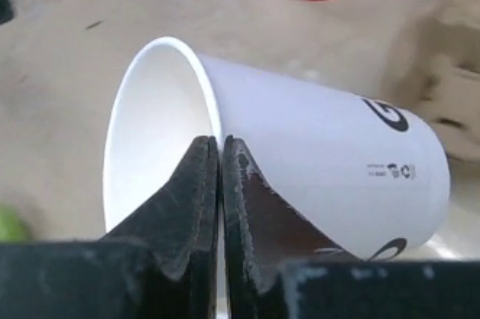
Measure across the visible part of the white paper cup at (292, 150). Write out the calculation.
Actual span ≈ 13.8 cm
Edges: (108, 130), (447, 167)
Apparent span = sqrt((447 - 108)^2 + (167 - 130)^2) = 341 px
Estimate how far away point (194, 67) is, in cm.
16.8
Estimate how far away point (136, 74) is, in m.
0.210
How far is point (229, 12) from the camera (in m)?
0.559
